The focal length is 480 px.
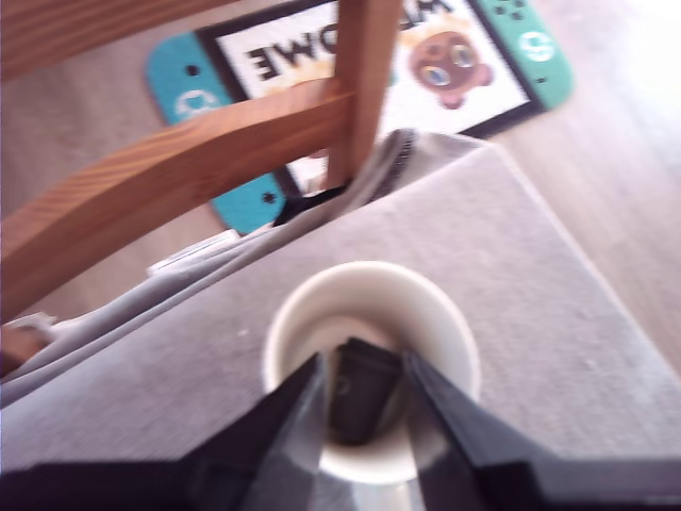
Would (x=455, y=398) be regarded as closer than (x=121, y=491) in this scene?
No

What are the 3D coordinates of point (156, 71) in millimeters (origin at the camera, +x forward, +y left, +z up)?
(960, 371, 361)

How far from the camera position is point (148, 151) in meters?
0.260

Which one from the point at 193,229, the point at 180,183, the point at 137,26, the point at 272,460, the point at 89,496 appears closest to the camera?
the point at 89,496

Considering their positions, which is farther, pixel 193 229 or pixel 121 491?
pixel 193 229

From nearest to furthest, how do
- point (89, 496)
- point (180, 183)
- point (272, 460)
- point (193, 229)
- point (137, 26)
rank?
1. point (89, 496)
2. point (272, 460)
3. point (137, 26)
4. point (180, 183)
5. point (193, 229)

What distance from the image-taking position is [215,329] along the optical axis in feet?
0.695

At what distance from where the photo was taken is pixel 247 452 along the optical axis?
0.082 m

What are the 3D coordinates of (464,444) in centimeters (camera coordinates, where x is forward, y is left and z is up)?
(8.2, -2.0, -3.3)

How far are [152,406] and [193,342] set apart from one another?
0.100 feet

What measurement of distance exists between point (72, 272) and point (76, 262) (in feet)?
0.035

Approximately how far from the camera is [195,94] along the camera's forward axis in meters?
0.963

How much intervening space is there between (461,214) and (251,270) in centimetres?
10.5

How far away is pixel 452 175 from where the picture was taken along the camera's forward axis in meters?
0.241

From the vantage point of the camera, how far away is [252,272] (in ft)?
0.714

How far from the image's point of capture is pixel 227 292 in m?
0.215

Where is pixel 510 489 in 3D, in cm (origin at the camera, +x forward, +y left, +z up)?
(6.1, -2.1, -3.0)

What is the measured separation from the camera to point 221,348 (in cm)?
21.1

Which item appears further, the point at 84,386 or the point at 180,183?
the point at 180,183

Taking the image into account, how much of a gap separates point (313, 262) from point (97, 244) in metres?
0.148

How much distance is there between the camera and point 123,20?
0.643ft

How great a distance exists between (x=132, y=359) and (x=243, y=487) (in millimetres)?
158
